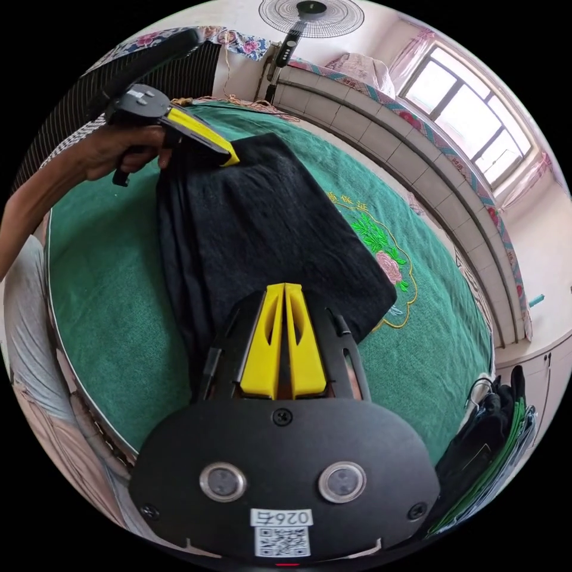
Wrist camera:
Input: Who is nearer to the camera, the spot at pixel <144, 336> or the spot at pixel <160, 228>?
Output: The spot at pixel <144, 336>
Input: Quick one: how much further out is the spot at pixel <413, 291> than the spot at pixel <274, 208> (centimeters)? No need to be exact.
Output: Approx. 7 centimetres
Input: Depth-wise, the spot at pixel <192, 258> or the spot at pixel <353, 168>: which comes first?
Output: The spot at pixel <192, 258>
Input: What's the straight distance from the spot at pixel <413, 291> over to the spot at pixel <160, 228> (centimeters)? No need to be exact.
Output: Approx. 42 centimetres
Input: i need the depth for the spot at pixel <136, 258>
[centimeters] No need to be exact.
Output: Approx. 16 centimetres
